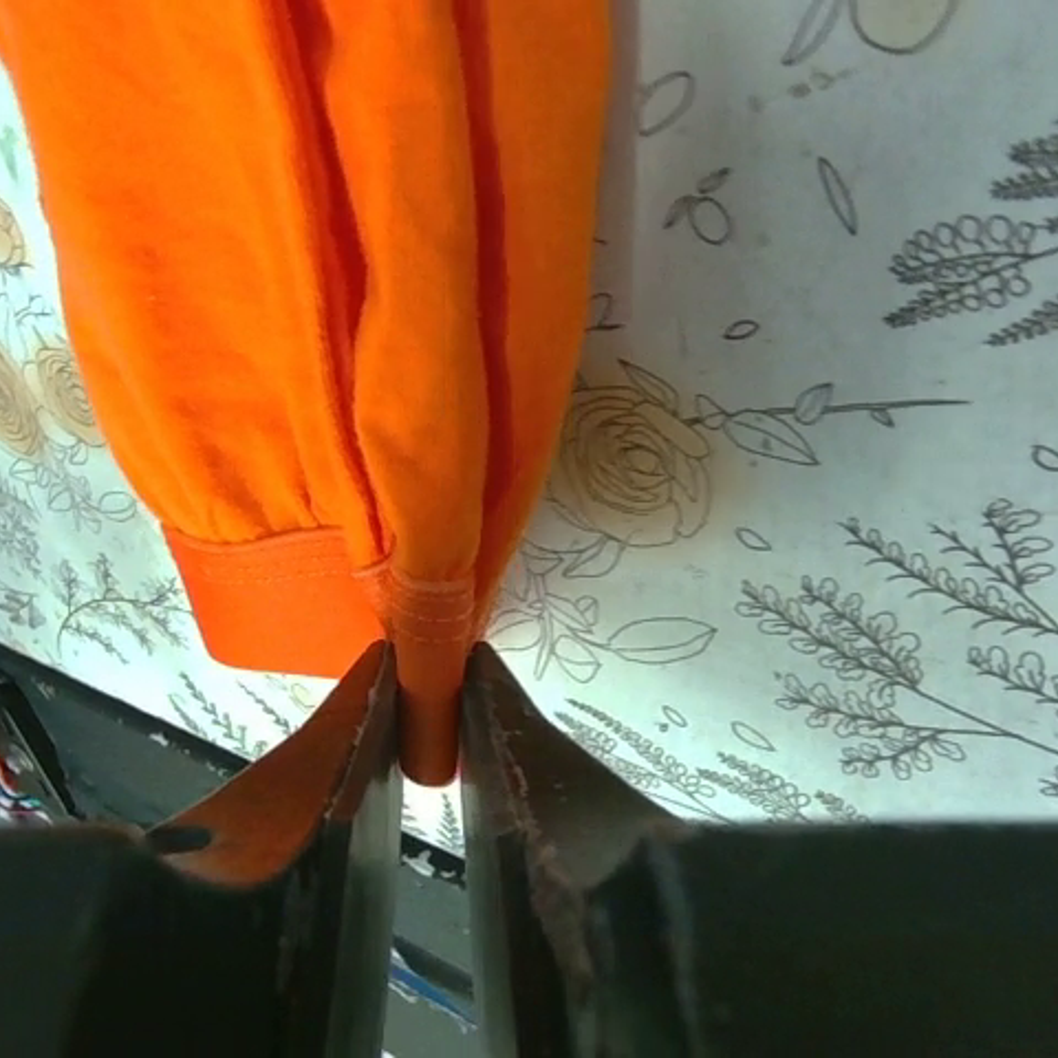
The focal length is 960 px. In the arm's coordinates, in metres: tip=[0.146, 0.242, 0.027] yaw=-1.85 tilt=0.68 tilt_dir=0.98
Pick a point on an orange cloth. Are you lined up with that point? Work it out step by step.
Orange cloth: pixel (320, 155)
Going straight down, the gripper lands at: (515, 578)
Gap right in the image ≈ -0.017 m
Gap up in the image ≈ 0.073 m
Image right, in the arm's axes = (cos(yaw), sin(yaw)) = (cos(-1.85), sin(-1.85)) = (-0.276, -0.961)
Image up, in the arm's axes = (-sin(yaw), cos(yaw)) = (0.961, -0.276)
Move = gap right · image right + gap up · image up = -0.017 · (-0.276, -0.961) + 0.073 · (0.961, -0.276) = (0.075, -0.004) m
Goal = tip + move = (0.146, 0.242) + (0.075, -0.004) = (0.221, 0.238) m
Length of the move = √(0.075² + (-0.004)²) = 0.075 m
Lined up (within 0.02 m)? 0.075 ≥ 0.02, so no
